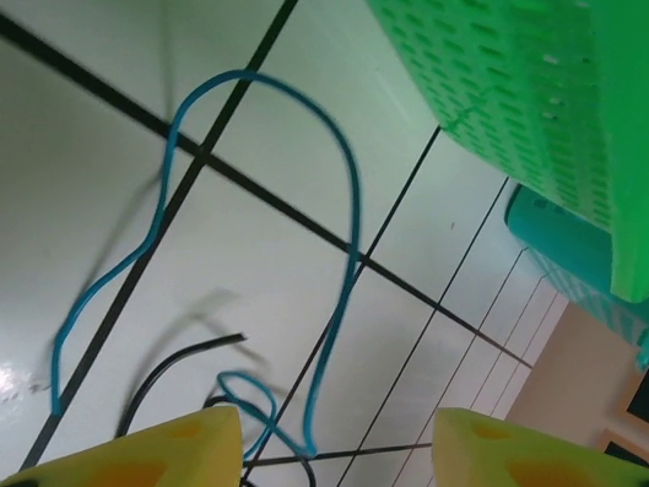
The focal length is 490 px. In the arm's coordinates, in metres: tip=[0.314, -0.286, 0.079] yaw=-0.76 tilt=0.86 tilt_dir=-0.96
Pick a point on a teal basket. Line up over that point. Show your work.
Teal basket: at (571, 249)
Going straight down, the gripper lands at: (146, 282)
Gap right in the image ~ 0.219 m
Gap up in the image ~ -0.078 m (measured in the arm's xy plane; from this camera angle, the point appears above the landing spot)
Image right, in the arm's axes = (cos(yaw), sin(yaw)) = (cos(-0.76), sin(-0.76)) = (0.725, -0.689)
Image up, in the arm's axes = (-sin(yaw), cos(yaw)) = (0.689, 0.725)
Move = gap right * image right + gap up * image up = 0.219 * (0.725, -0.689) + (-0.078) * (0.689, 0.725) = (0.105, -0.207) m
Goal = tip + move = (0.314, -0.286) + (0.105, -0.207) = (0.419, -0.493) m
Length of the move = sqrt(0.105**2 + (-0.207)**2) = 0.232 m
Lined up to begin with (within 0.02 m)? 0.232 >= 0.02, so no
